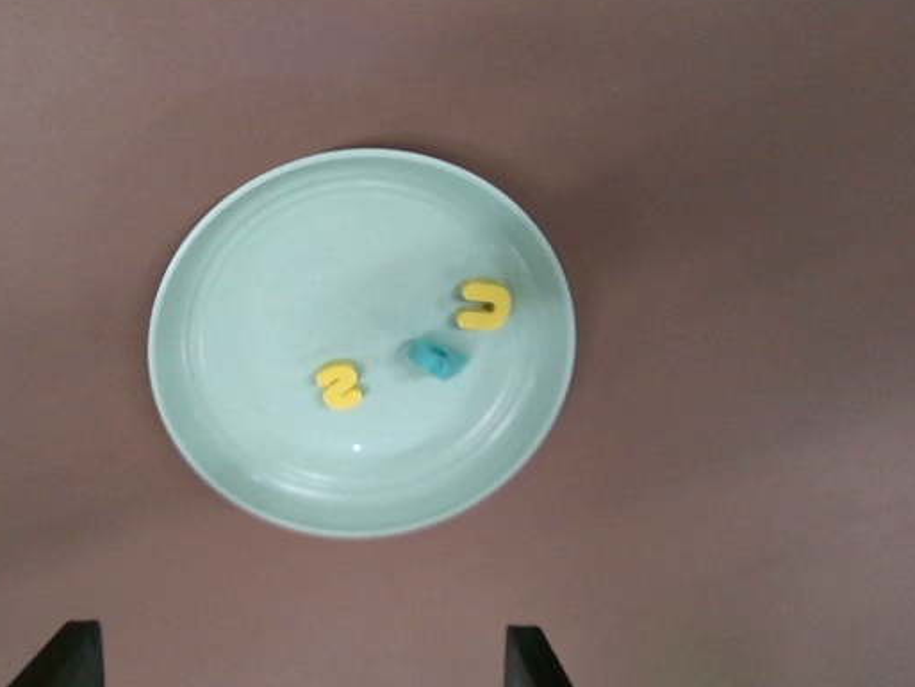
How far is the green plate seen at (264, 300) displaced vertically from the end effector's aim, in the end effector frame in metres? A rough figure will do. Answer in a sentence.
The gripper's vertical error to the green plate seen at (264, 300), expressed in its own frame, is 0.08 m up.
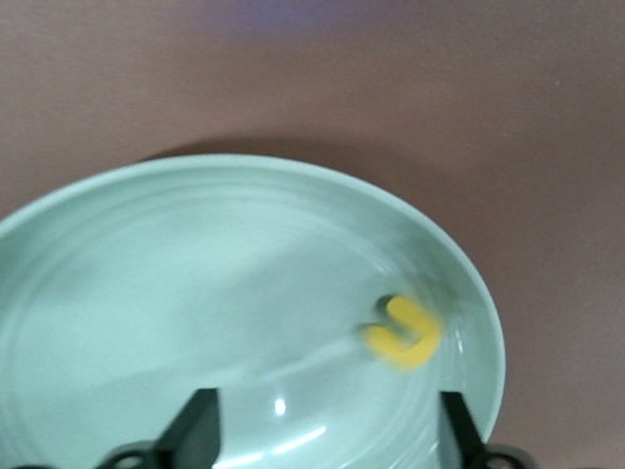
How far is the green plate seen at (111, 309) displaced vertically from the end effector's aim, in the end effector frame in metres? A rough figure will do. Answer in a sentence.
The gripper's vertical error to the green plate seen at (111, 309), expressed in its own frame, is 0.03 m up.
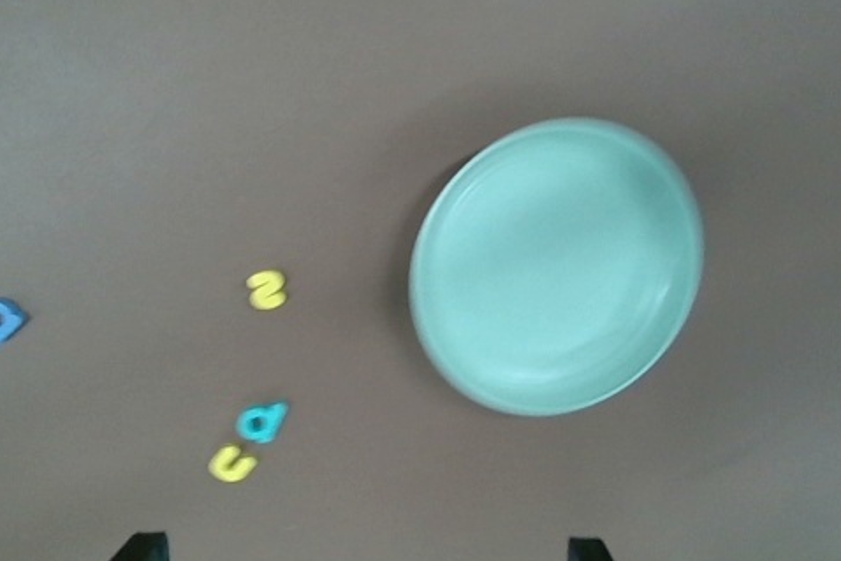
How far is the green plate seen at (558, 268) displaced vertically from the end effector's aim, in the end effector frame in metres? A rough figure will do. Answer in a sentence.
The gripper's vertical error to the green plate seen at (558, 268), expressed in its own frame, is 0.05 m up.
